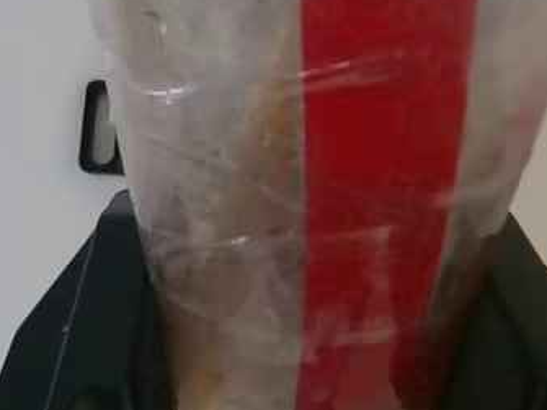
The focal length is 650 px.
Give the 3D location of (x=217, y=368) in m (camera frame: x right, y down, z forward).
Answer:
(-0.006, 0.017, 0.071)

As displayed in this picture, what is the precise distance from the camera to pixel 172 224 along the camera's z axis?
0.207 feet

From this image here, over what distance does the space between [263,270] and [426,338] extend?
0.020 meters

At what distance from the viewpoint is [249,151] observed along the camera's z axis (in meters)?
0.058

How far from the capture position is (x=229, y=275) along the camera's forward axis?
0.063 m

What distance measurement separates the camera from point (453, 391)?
7.5cm

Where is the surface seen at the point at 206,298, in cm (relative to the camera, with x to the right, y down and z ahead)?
(-0.7, 0.9, 6.5)

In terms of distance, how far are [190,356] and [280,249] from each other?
0.019m

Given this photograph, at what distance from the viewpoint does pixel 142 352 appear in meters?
0.064

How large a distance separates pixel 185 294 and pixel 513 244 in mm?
35

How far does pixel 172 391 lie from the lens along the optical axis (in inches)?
3.04

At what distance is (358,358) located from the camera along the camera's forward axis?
0.068 metres

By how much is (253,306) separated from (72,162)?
459mm

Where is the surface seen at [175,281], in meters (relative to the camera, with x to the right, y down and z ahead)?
(-0.010, 0.008, 0.067)

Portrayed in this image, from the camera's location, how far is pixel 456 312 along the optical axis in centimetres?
6.9

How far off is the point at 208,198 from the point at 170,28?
0.052ft

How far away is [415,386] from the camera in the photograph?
7.4 centimetres
